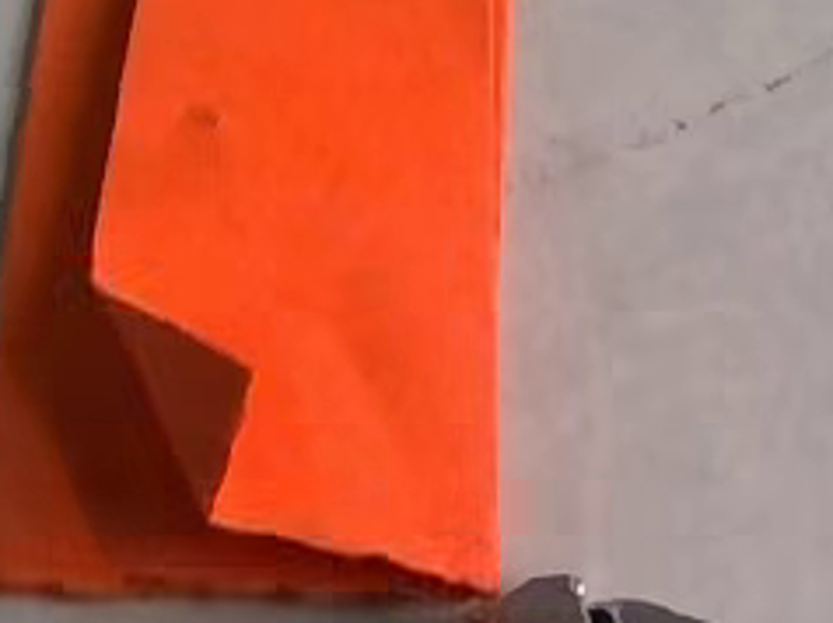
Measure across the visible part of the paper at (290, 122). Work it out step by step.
Physical size: about 4.3 cm
Edge pixels: (24, 115), (504, 129)
Size in pixels = sqrt((504 - 24)^2 + (129 - 115)^2) = 480 px
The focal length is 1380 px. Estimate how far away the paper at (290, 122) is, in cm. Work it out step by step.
Depth = focal length * physical size / size in pixels = 1380 * 4.3 / 480 = 12.4 cm
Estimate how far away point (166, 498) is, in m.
0.107
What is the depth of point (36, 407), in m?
0.112
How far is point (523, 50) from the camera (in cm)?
13.5
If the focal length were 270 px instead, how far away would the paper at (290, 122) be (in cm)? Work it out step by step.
Depth = focal length * physical size / size in pixels = 270 * 4.3 / 480 = 2.4 cm
